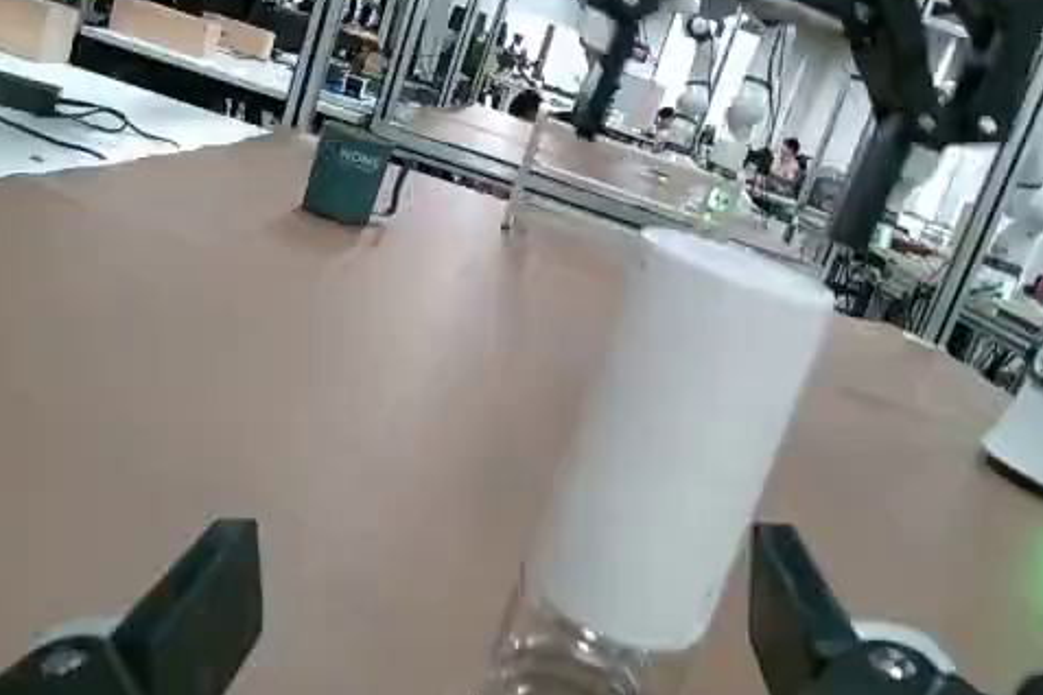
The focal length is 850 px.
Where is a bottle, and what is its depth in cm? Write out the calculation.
Pixel: (720, 328)
Edges: (555, 488), (736, 555)
Apparent size = √((736 - 555)² + (555 - 488)²) = 193 px
Actual size ≈ 5.8 cm
Depth = focal length × actual size / apparent size = 850 × 5.8 / 193 = 25.5 cm
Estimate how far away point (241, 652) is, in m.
0.13
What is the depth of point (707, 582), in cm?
25.5
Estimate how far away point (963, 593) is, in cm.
52.0
